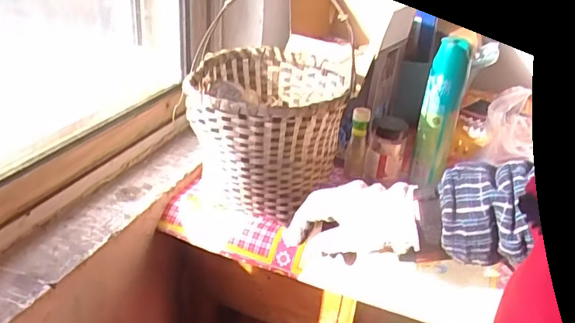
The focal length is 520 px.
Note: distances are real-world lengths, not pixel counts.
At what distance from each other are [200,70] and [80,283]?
35.4 centimetres

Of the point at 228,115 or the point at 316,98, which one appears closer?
the point at 228,115

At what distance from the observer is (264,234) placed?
32.06 inches

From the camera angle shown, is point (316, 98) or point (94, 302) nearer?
point (94, 302)

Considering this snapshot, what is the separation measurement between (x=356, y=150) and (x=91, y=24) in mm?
508

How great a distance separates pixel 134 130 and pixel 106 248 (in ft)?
0.758

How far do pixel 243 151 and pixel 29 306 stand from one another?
0.330 m

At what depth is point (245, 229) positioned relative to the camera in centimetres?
82.0

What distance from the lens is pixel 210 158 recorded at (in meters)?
0.782

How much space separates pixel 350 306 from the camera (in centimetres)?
82.1

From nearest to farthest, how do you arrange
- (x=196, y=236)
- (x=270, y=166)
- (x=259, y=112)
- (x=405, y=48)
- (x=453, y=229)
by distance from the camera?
(x=453, y=229), (x=259, y=112), (x=270, y=166), (x=196, y=236), (x=405, y=48)

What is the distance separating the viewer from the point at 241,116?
0.693m

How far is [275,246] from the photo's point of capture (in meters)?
0.802

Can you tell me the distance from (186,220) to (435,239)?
435 millimetres

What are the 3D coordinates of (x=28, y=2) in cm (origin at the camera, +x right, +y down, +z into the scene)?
(-41.2, -25.3, 82.2)

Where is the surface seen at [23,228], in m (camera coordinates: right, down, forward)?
(-0.361, 0.092, 0.708)

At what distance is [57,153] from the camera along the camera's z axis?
0.738 m

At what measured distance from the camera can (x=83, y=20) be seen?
87.3cm

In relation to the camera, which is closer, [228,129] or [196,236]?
[228,129]

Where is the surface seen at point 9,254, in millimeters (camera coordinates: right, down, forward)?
(-367, 123, 683)

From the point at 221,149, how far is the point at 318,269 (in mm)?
227

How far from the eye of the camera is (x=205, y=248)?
829mm

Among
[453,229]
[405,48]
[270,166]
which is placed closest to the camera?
[453,229]
